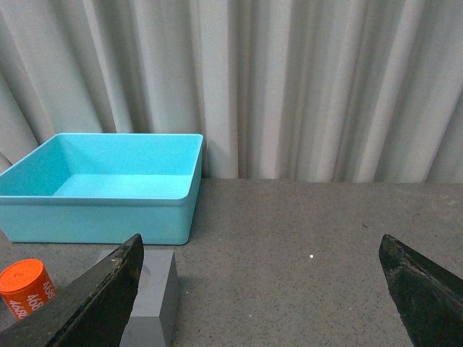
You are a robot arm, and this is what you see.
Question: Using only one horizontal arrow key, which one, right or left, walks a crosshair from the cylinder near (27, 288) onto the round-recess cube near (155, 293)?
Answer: right

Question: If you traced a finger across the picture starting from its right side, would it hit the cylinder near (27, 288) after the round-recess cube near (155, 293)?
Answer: yes

